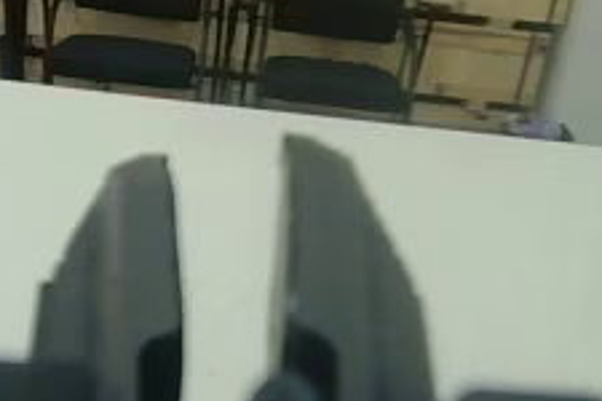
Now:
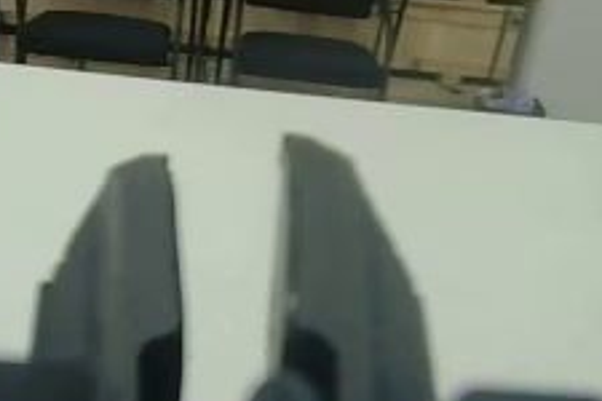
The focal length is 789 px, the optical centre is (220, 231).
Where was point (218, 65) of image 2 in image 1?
[242, 89]
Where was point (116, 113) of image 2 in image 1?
[136, 132]
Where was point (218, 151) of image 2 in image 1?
[231, 165]
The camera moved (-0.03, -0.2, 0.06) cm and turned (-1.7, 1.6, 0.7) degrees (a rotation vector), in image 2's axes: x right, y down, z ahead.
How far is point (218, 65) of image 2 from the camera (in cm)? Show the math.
Match in image 1: (242, 89)
Lens distortion: small
Corrected for the turn = (242, 89) rotated by (1.7, -1.6, -0.7) degrees = (218, 65)
Parallax in x = 218 − 218 = 0 px, too small to triangulate
Depth ≈ 264.5 cm
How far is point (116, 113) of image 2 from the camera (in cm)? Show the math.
Match in image 1: (136, 132)
Lens distortion: small
Corrected for the turn = (136, 132) rotated by (1.7, -1.6, -0.7) degrees = (112, 109)
Parallax in x = 112 − 116 = -4 px, too small to triangulate
Depth ≈ 55.7 cm
